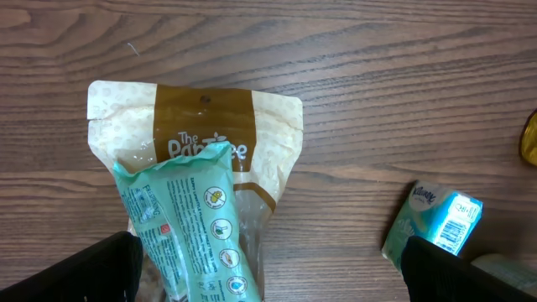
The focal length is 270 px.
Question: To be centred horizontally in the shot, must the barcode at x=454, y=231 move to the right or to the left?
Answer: left

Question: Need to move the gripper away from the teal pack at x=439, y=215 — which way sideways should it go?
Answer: left

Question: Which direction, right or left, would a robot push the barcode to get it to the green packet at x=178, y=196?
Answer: left

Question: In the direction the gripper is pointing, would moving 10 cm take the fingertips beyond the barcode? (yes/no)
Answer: yes

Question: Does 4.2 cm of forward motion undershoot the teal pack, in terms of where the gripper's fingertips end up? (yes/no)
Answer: yes

